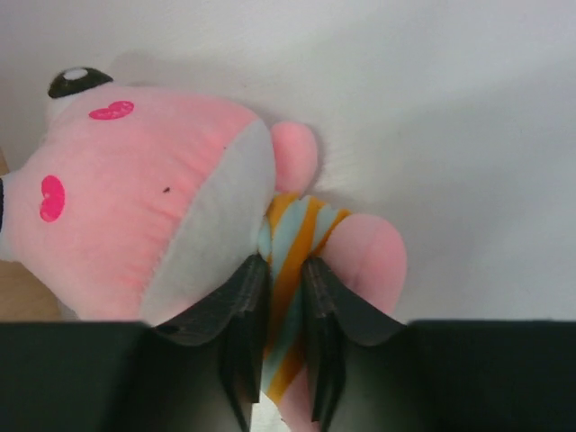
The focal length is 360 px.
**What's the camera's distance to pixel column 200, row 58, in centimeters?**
about 19.3 cm

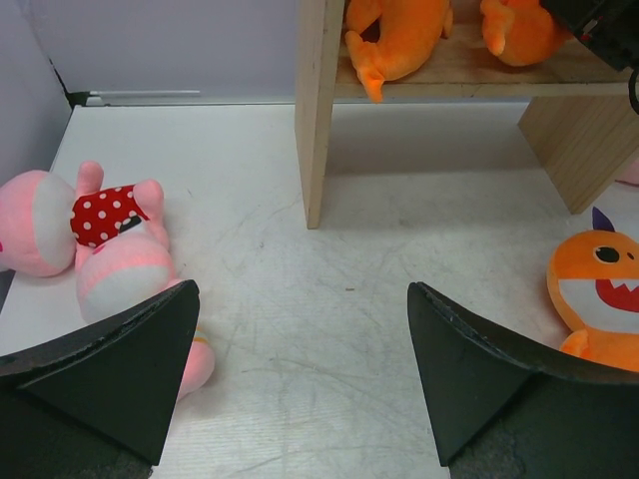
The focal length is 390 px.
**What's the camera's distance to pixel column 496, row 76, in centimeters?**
about 36.4 cm

